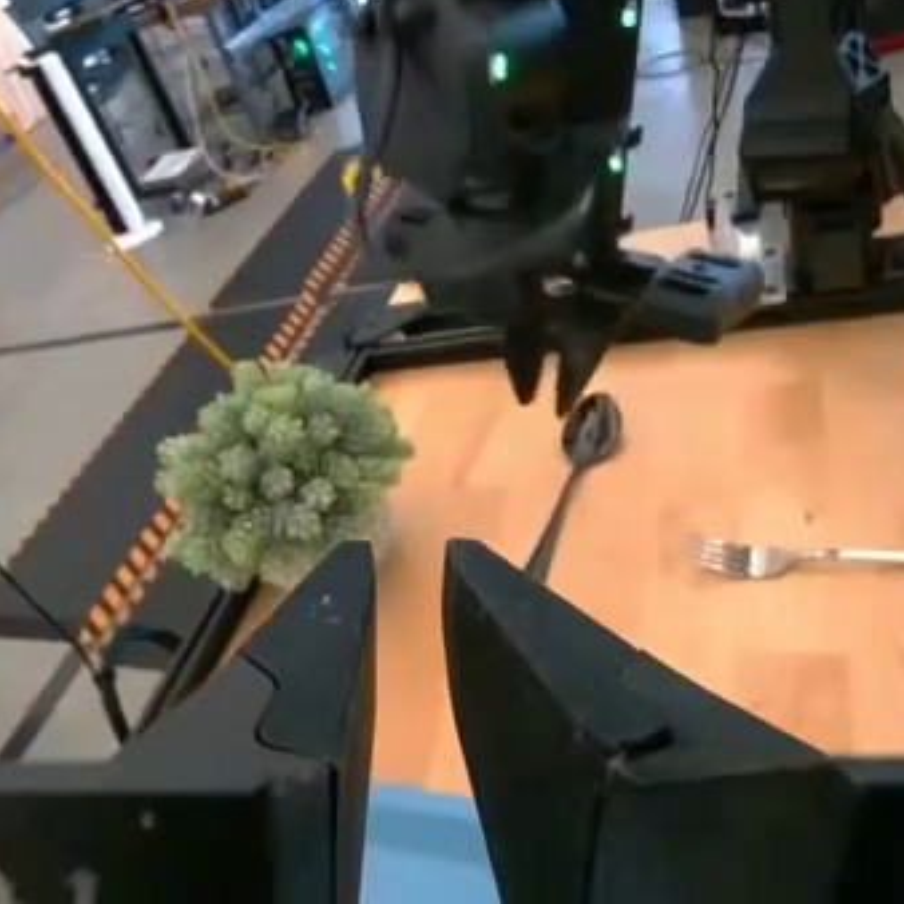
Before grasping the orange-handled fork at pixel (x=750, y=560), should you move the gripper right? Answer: Yes.
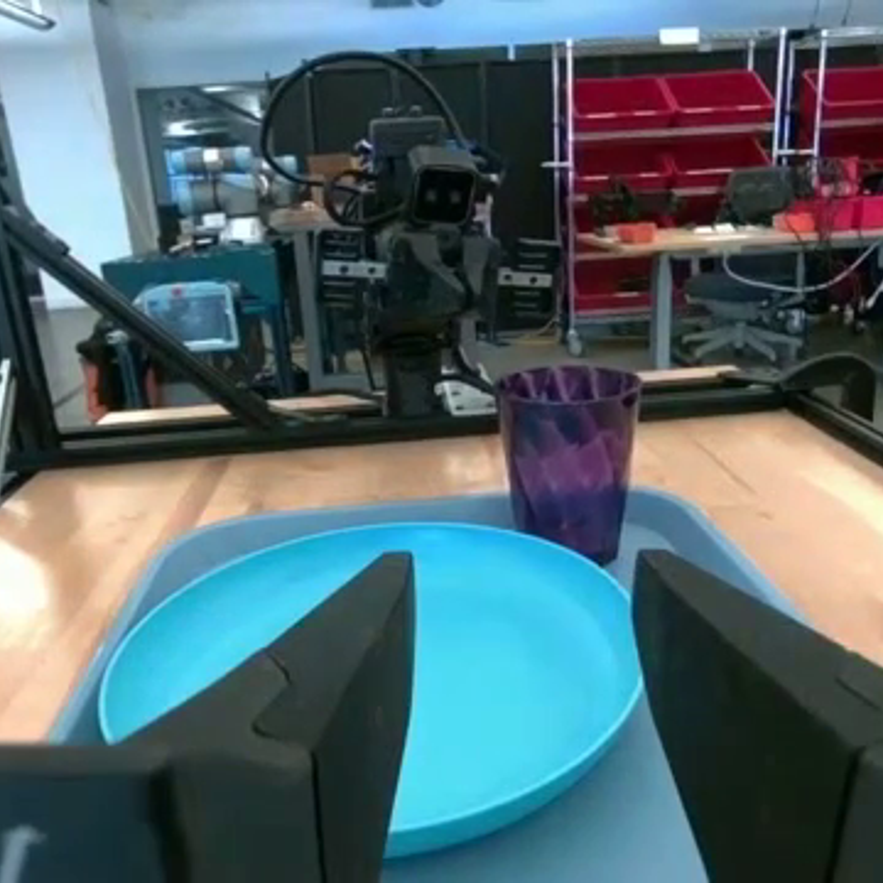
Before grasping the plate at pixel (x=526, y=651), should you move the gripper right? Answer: Yes.
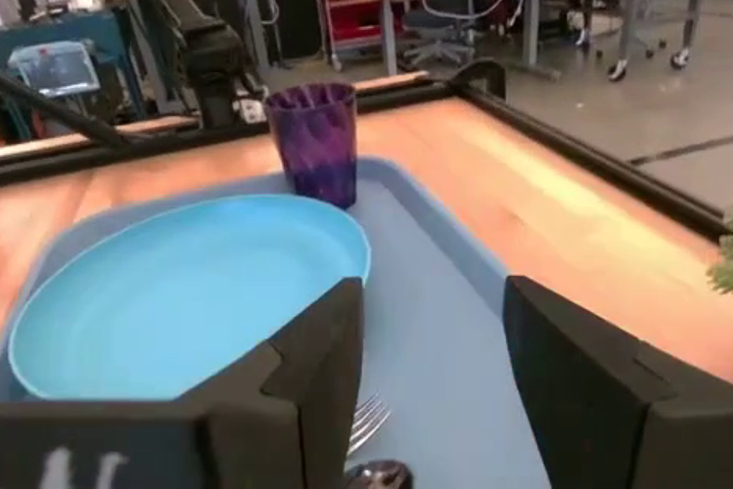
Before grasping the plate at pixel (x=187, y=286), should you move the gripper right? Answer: No.
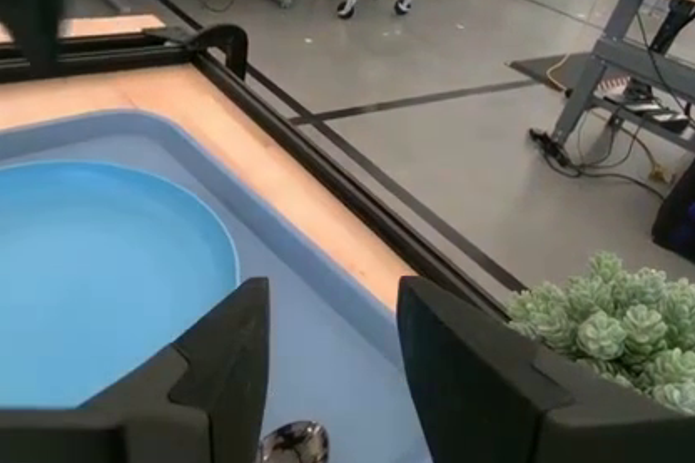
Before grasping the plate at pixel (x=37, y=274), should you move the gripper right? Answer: No.
